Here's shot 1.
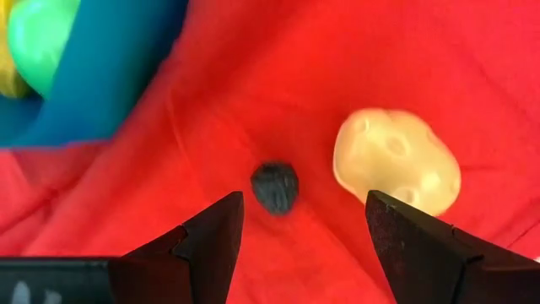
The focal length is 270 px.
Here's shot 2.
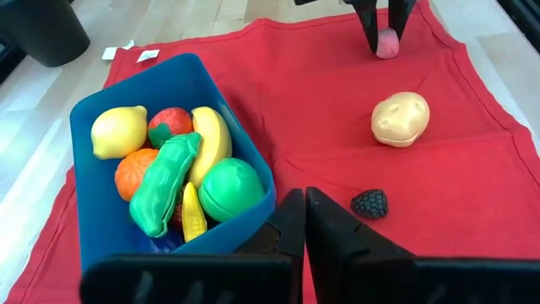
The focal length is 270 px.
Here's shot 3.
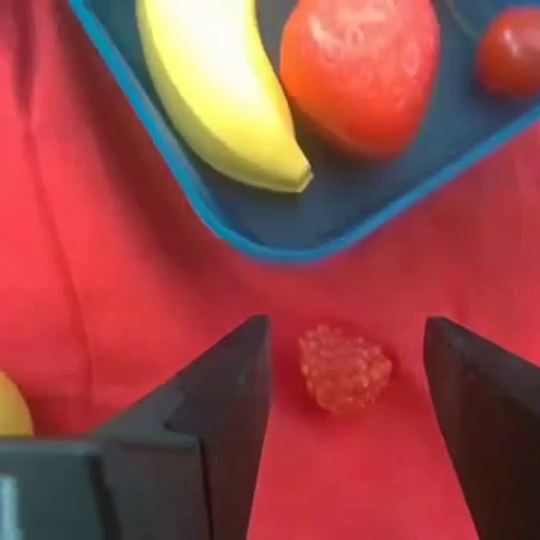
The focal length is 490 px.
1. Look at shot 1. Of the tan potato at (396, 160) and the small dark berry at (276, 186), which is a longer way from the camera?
The small dark berry is further away.
